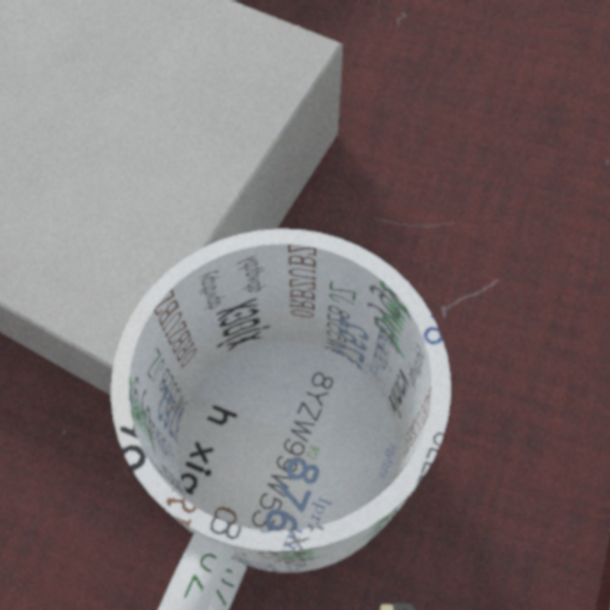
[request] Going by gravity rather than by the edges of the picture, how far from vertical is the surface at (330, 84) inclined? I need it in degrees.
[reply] 0
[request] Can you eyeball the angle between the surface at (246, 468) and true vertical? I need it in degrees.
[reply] 90
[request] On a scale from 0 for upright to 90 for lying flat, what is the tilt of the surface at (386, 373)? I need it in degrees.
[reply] 1
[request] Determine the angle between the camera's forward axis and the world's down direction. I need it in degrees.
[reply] 25
